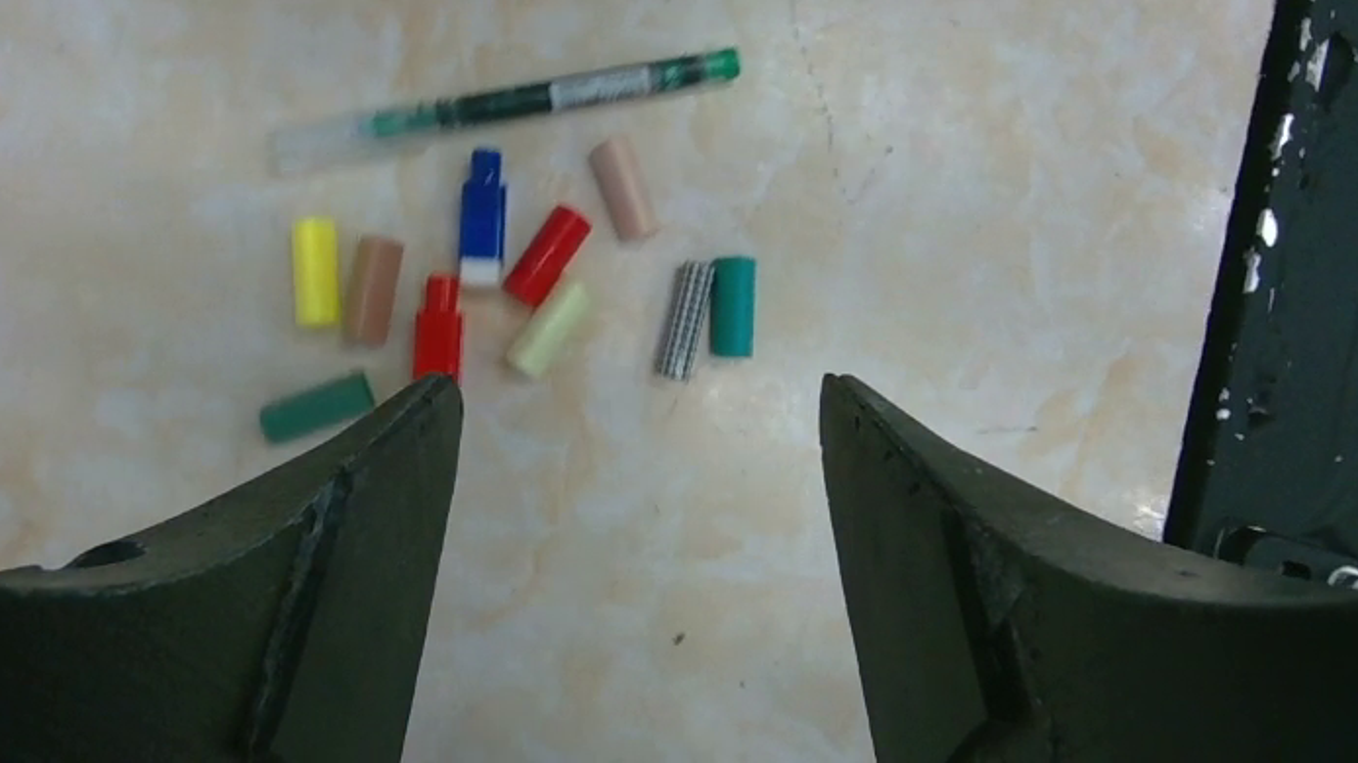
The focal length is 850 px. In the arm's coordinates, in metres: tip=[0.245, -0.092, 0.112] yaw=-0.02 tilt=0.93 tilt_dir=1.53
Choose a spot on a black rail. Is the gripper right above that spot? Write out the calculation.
Black rail: at (1341, 218)
Spot straight below the gripper: (631, 379)
Gap right in the image: about 0.238 m
Gap up in the image: about 0.053 m
Image right, in the arm's axes = (cos(yaw), sin(yaw)) = (cos(-0.02), sin(-0.02)) = (1.000, -0.020)
Image up, in the arm's axes = (-sin(yaw), cos(yaw)) = (0.020, 1.000)
Move = gap right * image right + gap up * image up = 0.238 * (1.000, -0.020) + 0.053 * (0.020, 1.000) = (0.239, 0.048) m
Target = tip + move = (0.245, -0.092) + (0.239, 0.048) = (0.484, -0.044) m
Distance to move = sqrt(0.239^2 + 0.048^2) = 0.244 m
Lined up (within 0.02 m)? 0.244 >= 0.02, so no
